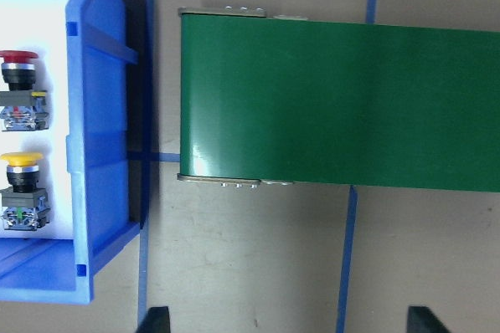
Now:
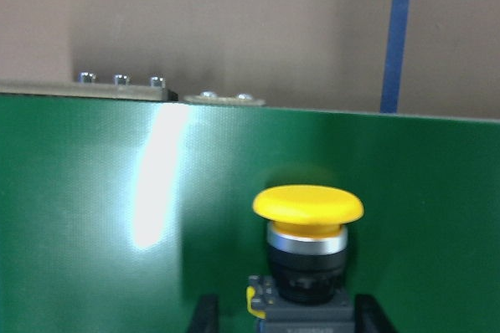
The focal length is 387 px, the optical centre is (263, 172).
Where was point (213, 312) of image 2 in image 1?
on the gripper
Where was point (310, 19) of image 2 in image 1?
out of view
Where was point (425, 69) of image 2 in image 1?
out of view
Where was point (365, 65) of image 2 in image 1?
out of view
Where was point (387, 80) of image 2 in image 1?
out of view
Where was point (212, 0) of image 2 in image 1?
out of view
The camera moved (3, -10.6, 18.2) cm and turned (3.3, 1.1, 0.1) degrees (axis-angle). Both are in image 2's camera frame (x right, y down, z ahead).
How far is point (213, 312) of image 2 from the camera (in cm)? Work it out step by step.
Same point in image 1: it moves with the camera, so can't triangulate
Depth ~ 13.9 cm
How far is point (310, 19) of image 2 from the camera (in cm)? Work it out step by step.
Same point in image 1: out of view, so can't triangulate
Depth ~ 23.6 cm
